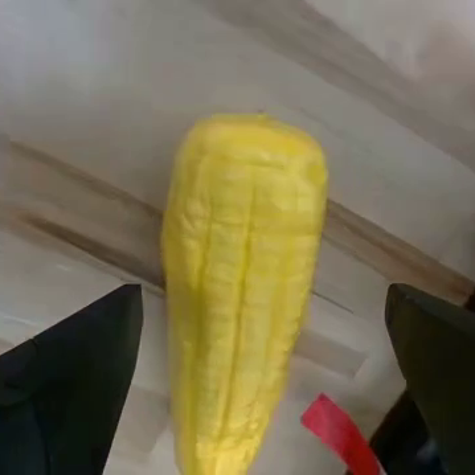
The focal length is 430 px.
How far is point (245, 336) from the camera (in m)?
0.11
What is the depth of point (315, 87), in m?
0.13
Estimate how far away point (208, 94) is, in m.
0.12
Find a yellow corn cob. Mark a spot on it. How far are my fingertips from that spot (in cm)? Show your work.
Where the fingertips would meet: pixel (276, 307), depth ≈ 10.9 cm
Yellow corn cob: pixel (250, 176), depth ≈ 9.8 cm
Ahead = object depth − fingertip depth = 9.8 − 10.9 = -1.1 cm
Right of the fingertips ≈ -0.7 cm
Down from the fingertips ≈ -3.2 cm
Distance = √(ahead² + right² + down²) = √((-1.1)² + (-0.7)² + (-3.2)²) = 3.5 cm
